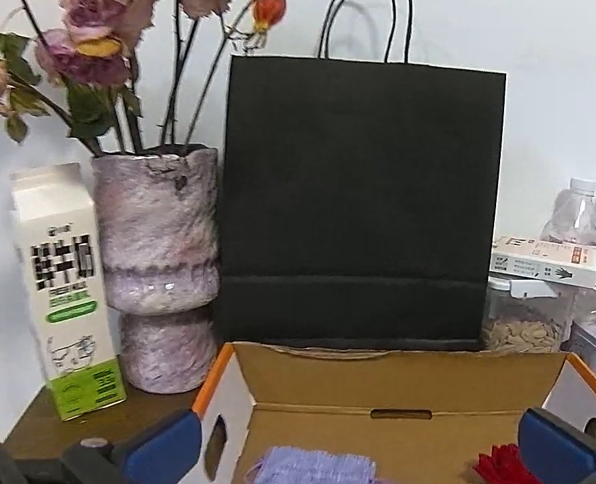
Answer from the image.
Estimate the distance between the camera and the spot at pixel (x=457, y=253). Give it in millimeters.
445
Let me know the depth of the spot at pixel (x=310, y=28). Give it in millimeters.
509
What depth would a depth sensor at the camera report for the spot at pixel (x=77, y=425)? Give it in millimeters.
418
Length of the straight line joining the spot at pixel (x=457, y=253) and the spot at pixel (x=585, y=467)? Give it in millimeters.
370
